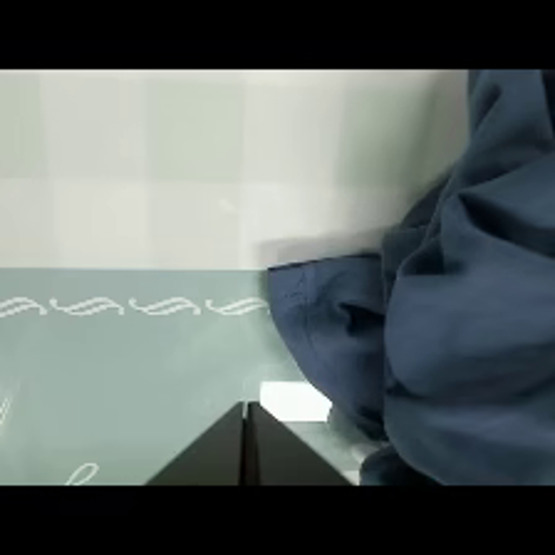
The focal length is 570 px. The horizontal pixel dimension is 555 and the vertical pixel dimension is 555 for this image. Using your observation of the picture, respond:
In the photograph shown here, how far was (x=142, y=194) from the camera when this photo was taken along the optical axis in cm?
25.1

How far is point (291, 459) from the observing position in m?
0.145

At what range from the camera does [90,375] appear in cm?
29.6

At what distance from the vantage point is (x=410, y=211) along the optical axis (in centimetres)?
26.9

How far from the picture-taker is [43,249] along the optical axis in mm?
259

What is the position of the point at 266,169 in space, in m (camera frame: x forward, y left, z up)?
(0.252, -0.011, 0.062)

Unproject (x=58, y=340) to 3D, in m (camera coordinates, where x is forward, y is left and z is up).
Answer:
(0.283, 0.091, -0.016)

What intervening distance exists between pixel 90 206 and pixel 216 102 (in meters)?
0.071

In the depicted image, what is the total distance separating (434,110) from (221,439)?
17.7 centimetres

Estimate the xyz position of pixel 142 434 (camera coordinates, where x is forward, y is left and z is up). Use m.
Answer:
(0.318, 0.055, -0.071)

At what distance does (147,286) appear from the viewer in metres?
0.274

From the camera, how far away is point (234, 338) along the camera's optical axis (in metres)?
0.294

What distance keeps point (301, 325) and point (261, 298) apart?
25mm

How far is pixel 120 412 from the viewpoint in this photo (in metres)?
0.309

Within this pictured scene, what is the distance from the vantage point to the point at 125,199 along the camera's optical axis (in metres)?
0.252

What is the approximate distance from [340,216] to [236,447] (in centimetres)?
14.7

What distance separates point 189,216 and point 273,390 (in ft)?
0.362

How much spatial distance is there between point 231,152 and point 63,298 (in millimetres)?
106
